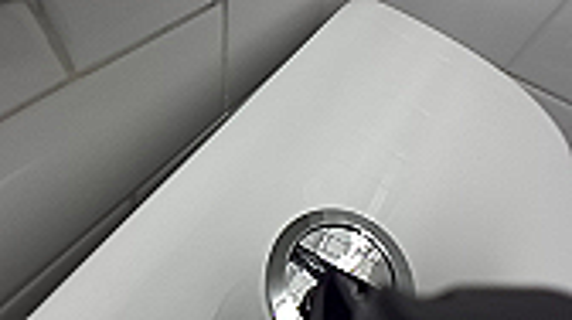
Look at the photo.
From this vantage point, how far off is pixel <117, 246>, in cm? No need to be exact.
21
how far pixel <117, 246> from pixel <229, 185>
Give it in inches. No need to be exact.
4
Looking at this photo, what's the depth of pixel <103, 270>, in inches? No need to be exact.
8
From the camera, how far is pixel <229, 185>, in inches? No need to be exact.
10
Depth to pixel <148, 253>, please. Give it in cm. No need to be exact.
22
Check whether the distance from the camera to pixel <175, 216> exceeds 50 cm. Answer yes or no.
No.
